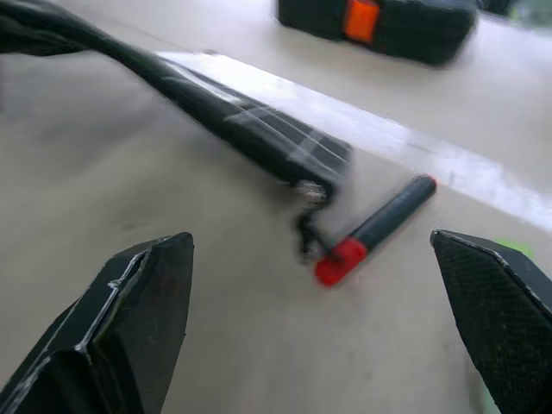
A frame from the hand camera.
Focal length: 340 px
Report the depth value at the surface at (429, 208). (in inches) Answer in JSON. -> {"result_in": 8.7}
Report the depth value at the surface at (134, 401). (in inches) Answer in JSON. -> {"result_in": 2.4}
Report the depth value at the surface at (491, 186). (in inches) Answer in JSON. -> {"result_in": 9.4}
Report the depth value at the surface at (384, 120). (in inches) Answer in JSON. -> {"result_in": 11.4}
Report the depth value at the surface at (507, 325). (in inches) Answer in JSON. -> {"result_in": 2.6}
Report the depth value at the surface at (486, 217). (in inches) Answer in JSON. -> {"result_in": 8.6}
